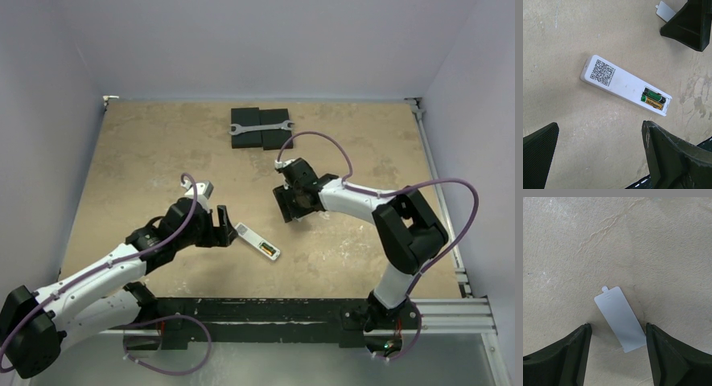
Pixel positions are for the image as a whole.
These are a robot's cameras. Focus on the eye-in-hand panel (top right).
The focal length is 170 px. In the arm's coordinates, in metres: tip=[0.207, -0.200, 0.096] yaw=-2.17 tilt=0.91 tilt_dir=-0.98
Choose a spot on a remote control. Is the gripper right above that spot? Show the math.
Remote control: pixel (619, 82)
Going straight down, the gripper lands at: (577, 112)
Offset right in the picture: about 0.051 m
Offset up in the picture: about 0.041 m
Picture right, in the arm's axes = (cos(yaw), sin(yaw)) = (cos(-2.17), sin(-2.17)) = (-0.564, -0.826)
Picture up, in the arm's axes = (-sin(yaw), cos(yaw)) = (0.826, -0.564)
Move = offset right * picture right + offset up * picture up = 0.051 * (-0.564, -0.826) + 0.041 * (0.826, -0.564) = (0.005, -0.065) m
Target = tip + move = (0.207, -0.200) + (0.005, -0.065) = (0.212, -0.265) m
Length of the move = sqrt(0.005^2 + (-0.065)^2) = 0.065 m
Lined up (within 0.02 m)? 0.065 >= 0.02, so no
